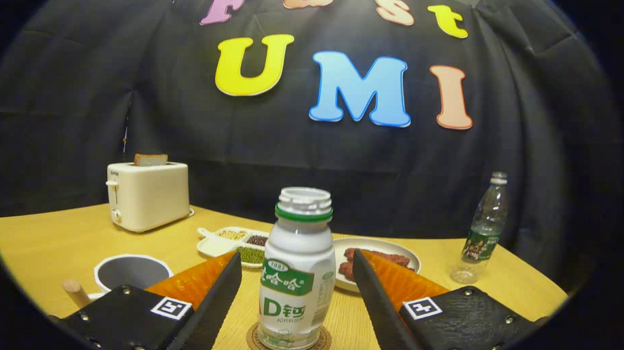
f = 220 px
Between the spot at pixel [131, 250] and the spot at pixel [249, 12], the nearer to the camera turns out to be the spot at pixel [131, 250].
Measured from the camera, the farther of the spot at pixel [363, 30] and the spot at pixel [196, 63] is the spot at pixel [196, 63].
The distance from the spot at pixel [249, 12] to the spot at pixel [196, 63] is 413 mm.
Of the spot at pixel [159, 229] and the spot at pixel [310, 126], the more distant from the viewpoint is the spot at pixel [310, 126].
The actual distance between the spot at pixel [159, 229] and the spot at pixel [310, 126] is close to 635 mm.
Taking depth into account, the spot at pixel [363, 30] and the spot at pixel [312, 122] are 535 mm apart.
